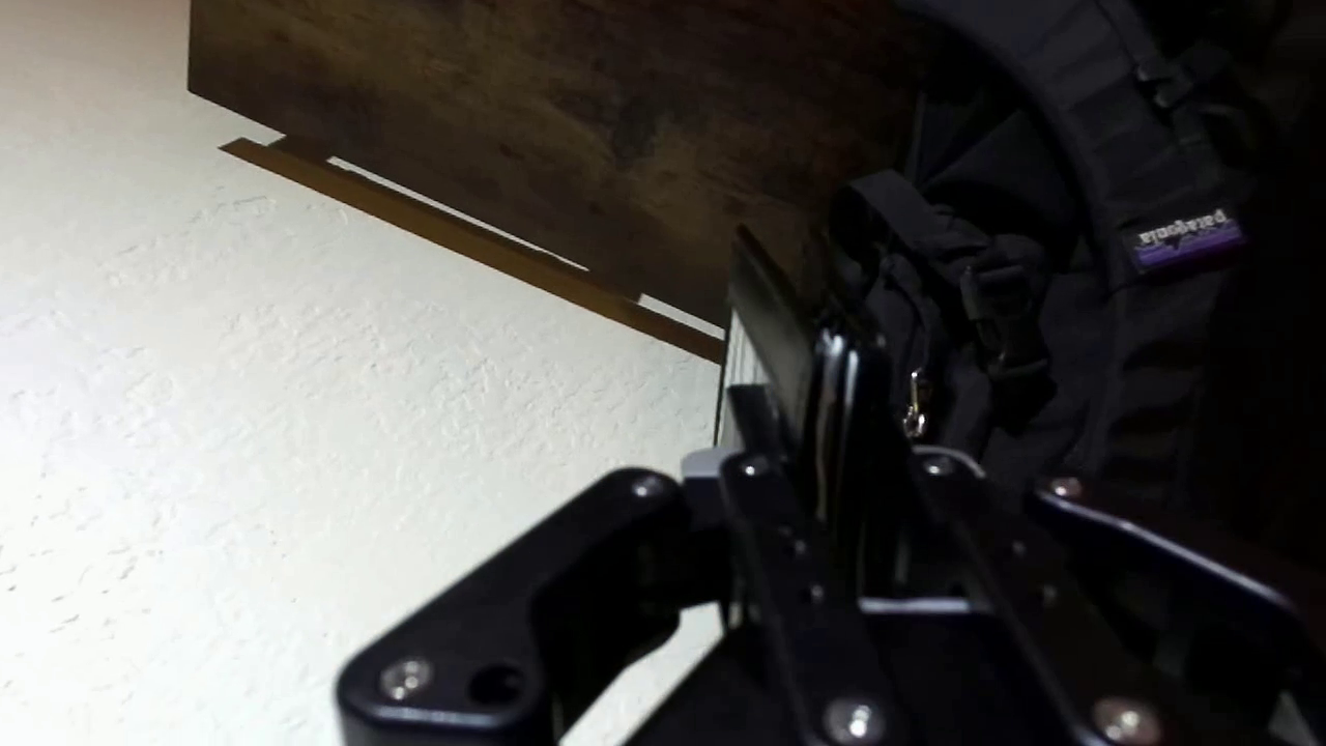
Measured along its longest side, the buckle located at (997, 288) is about 4.2 cm.
The breadth of the buckle located at (997, 288) is about 2.3 cm.
The picture puts the backpack at a depth of 30.3 cm.
